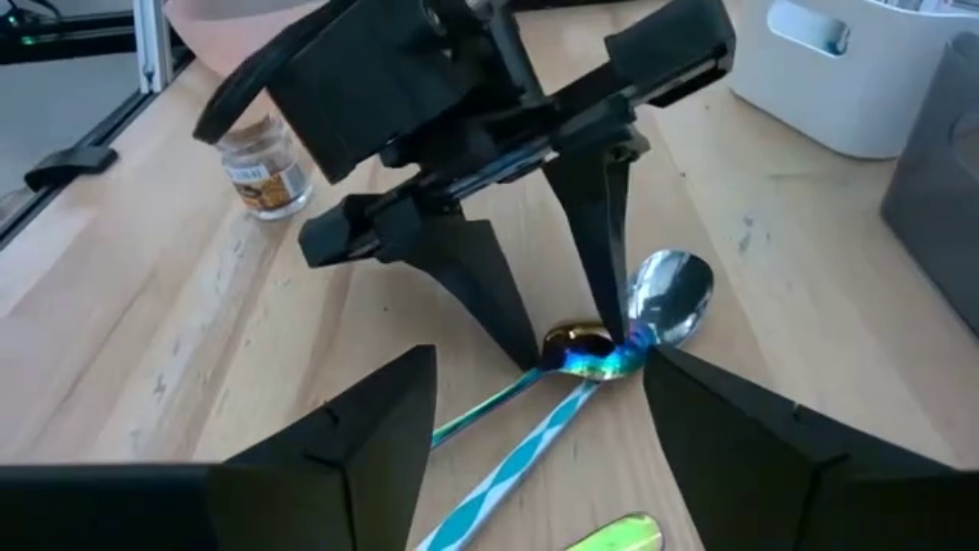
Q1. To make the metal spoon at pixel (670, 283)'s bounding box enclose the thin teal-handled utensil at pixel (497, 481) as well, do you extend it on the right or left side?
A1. left

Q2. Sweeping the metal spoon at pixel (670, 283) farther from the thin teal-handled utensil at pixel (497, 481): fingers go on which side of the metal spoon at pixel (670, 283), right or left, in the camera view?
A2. left

